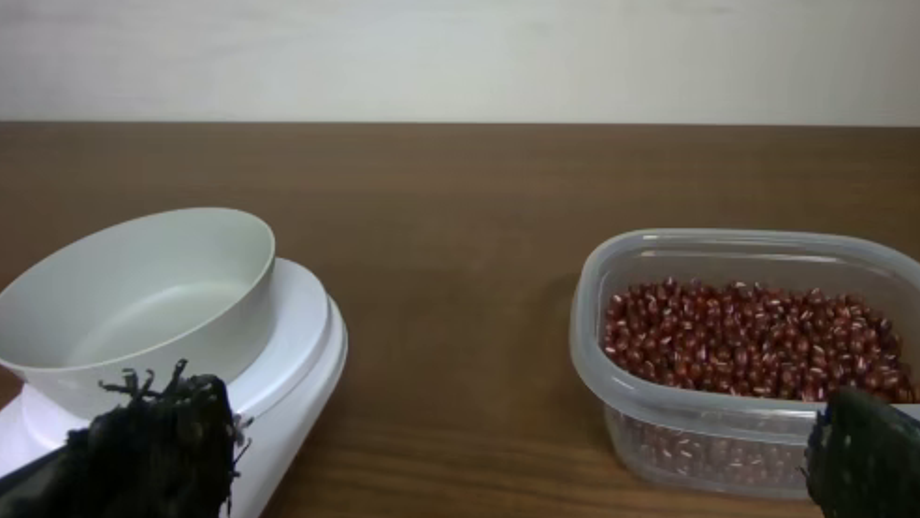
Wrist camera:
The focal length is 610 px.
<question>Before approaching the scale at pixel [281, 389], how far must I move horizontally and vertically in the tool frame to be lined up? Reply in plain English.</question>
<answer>The in-plane displacement from the gripper axis to the scale at pixel [281, 389] amounts to 11.8 centimetres left and 13.2 centimetres down.</answer>
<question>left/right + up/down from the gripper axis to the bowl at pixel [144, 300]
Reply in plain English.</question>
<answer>The alignment correction needed for the bowl at pixel [144, 300] in the gripper's own frame is 21.3 centimetres left and 12.1 centimetres down.</answer>
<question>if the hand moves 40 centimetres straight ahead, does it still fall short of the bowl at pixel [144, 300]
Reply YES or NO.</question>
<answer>NO</answer>
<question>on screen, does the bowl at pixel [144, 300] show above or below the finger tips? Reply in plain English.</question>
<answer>In the photo, the bowl at pixel [144, 300] is above the finger tips.</answer>
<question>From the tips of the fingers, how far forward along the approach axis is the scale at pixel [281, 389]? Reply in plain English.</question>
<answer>Along the gripper's pointing direction, the scale at pixel [281, 389] lies ahead of the fingertips by 14.5 centimetres.</answer>
